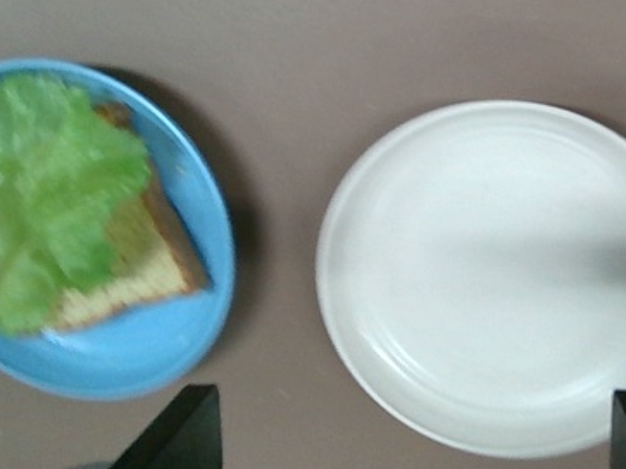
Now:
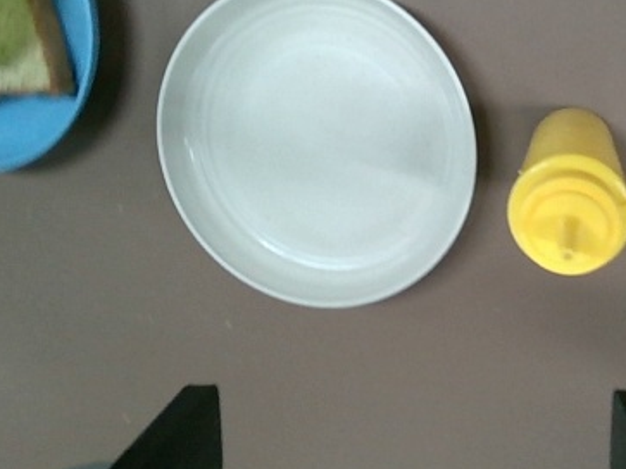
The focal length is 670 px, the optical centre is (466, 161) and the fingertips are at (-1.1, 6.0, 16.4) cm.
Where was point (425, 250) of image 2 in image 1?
out of view
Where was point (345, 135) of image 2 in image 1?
[530, 260]
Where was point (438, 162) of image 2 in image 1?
out of view
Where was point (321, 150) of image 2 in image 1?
[506, 282]
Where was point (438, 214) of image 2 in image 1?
out of view
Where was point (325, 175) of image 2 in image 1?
[514, 307]
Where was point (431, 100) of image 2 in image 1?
[622, 201]
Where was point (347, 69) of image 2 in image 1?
[520, 191]
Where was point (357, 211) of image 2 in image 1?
[559, 337]
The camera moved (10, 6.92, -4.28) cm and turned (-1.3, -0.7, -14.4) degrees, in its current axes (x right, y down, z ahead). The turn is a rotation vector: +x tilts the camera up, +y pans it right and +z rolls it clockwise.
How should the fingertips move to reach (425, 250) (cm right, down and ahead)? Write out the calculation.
Match in image 1: out of view, so can't triangulate
Depth ≈ 39.8 cm
Right of the camera = (x - centre x) × depth / focal length = (425 - 466) × 39.8 / 670 = -2.4 cm
Down from the camera = (y - centre y) × depth / focal length = (250 - 161) × 39.8 / 670 = 5.3 cm
From the fingertips = (right, down, depth) - fingertips = (-2.4, 5.3, 39.8) - (-1.1, 6.0, 16.4) = (-1.3, -0.7, 23.4) cm
Would the fingertips close on that exact spot? no
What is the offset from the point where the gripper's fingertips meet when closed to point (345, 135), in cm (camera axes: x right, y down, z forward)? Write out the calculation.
Match in image 1: (530, 260)
Lens distortion: small
Without the rotation = (530, 260) rotated by (1.3, 0.7, 14.4) degrees = (513, 259)
Shift in x = 513 - 345 = 168 px
Pixels from centre = 513 - 466 = 47 px
Depth = (focal length × move right - pixels from centre × move ahead) / shift = (670 × 10 - 47 × (-4.28)) / 168 = (6700 - (-201.16)) / 168 = 6901.16 / 168 = 41.1 cm
Right of the camera = (x - centre x) × depth / focal length = (345 - 466) × 41.1 / 670 = -7.4 cm
Down from the camera = (y - centre y) × depth / focal length = (135 - 161) × 41.1 / 670 = -1.6 cm
From the fingertips = (right, down, depth) - fingertips = (-7.4, -1.6, 41.1) - (-1.1, 6.0, 16.4) = (-6.3, -7.6, 24.7) cm
Would the fingertips close on that exact spot? no
